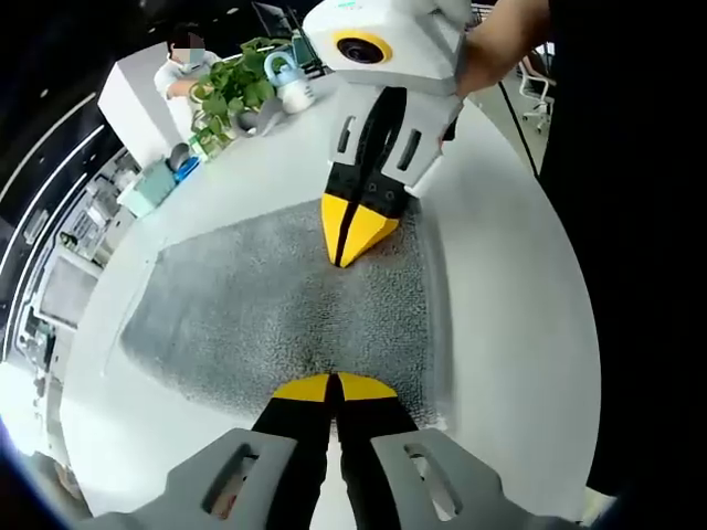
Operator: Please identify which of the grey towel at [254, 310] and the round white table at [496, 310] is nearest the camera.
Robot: the round white table
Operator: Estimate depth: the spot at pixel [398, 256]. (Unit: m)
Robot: 0.152 m
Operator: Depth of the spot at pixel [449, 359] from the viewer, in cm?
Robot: 11.2 cm
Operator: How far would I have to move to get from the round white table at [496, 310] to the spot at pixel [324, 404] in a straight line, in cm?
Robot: 10.9 cm
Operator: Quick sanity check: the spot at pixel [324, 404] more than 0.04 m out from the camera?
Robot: yes
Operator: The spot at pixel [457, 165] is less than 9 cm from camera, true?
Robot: no
